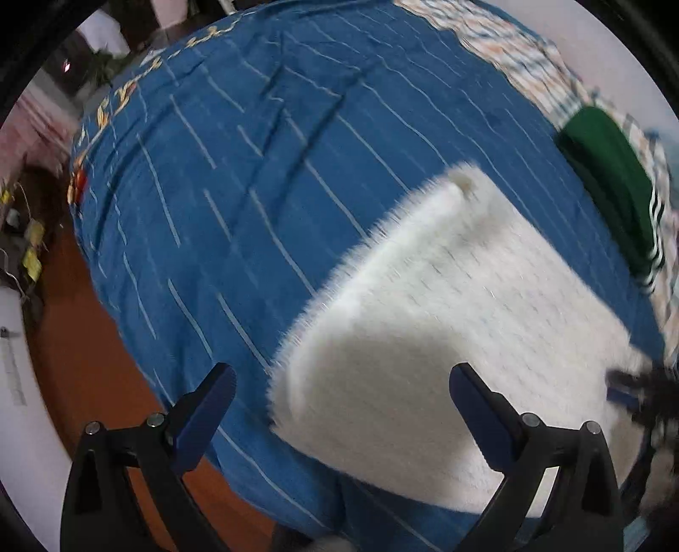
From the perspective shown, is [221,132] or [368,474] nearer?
[368,474]

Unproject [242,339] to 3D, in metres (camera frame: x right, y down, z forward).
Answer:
(-0.076, 0.041, 0.190)

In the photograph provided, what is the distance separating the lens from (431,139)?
0.24 m

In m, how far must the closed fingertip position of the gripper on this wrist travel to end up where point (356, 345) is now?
0.06

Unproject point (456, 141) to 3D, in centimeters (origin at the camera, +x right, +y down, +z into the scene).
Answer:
(13.8, -17.1, 24.7)

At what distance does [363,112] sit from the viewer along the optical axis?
0.25 m

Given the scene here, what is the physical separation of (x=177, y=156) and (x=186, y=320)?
0.19 m

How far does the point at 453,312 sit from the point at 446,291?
1.8 cm

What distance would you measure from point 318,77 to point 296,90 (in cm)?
3.9

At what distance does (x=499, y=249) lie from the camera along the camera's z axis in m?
0.21

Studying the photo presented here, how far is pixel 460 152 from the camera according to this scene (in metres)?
0.24

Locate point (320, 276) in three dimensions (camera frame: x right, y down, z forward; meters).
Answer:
(-0.015, -0.008, 0.202)

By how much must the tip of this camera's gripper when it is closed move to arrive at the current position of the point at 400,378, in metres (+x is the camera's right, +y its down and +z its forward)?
(0.046, 0.035, 0.053)

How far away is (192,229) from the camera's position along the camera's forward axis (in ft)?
0.69

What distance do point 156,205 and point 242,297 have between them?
153mm

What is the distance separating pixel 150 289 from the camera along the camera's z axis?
19.9 centimetres

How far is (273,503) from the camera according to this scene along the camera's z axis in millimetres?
162

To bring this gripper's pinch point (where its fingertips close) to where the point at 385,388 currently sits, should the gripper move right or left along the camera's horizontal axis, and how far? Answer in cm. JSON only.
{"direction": "right", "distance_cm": 3.4}

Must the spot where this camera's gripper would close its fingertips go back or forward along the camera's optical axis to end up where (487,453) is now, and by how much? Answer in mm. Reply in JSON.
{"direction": "back", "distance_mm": 64}

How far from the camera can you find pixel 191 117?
23.5 centimetres

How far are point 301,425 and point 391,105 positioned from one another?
34.7cm

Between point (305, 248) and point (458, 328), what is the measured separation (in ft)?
0.47

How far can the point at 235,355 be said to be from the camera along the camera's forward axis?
187 mm
